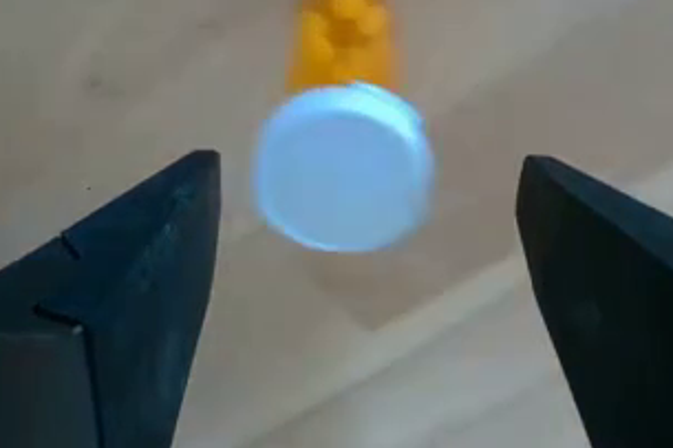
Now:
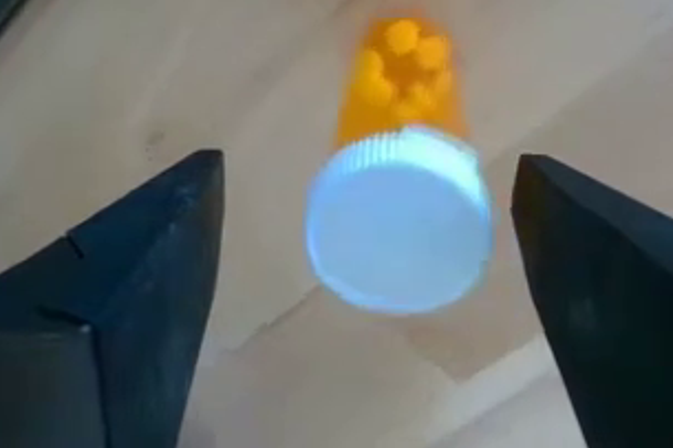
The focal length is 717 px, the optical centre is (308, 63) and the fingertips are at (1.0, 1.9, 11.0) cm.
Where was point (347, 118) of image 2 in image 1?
[293, 71]
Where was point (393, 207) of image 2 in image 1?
[342, 157]
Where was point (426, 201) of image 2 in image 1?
[373, 153]
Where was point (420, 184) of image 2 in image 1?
[368, 135]
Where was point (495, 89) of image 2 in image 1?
[432, 54]
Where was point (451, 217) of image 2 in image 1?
[394, 168]
